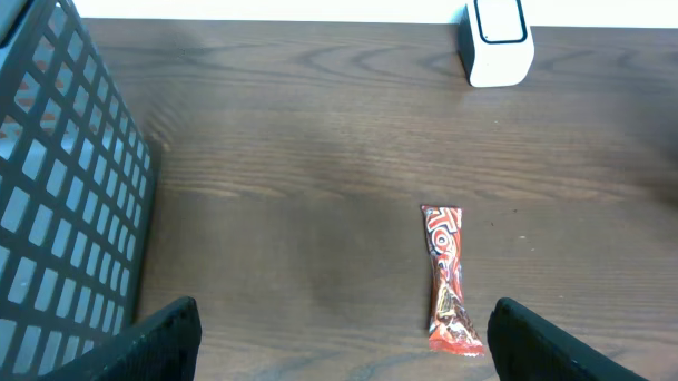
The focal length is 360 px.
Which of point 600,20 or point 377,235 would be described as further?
point 600,20

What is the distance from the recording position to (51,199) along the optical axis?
0.253 m

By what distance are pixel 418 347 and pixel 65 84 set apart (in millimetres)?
392

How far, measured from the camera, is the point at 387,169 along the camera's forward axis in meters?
0.480

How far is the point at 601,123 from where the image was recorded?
523 millimetres

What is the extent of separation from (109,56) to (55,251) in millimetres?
451

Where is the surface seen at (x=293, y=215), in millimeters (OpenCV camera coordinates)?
(-56, 31, 447)

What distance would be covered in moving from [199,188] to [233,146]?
0.074m

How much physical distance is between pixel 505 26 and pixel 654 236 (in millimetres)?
337

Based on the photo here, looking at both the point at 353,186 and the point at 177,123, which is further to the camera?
the point at 177,123

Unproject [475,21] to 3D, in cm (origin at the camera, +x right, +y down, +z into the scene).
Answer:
(19.7, -24.3, 51.4)

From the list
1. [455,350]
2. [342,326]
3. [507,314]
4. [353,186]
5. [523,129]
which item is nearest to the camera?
[507,314]

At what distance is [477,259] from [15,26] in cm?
45.1

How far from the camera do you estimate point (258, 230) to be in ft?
1.435

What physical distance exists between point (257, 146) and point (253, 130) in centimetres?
2.8

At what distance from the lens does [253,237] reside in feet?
1.419

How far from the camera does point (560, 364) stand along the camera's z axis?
65mm

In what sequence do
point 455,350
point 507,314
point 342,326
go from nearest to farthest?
point 507,314
point 455,350
point 342,326

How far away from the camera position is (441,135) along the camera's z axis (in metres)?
0.509

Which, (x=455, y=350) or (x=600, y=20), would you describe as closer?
(x=455, y=350)

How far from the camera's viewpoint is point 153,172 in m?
0.477

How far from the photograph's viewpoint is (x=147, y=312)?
38.9 centimetres

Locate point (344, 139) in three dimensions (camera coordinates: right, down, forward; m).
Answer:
(0.008, -0.070, 0.503)
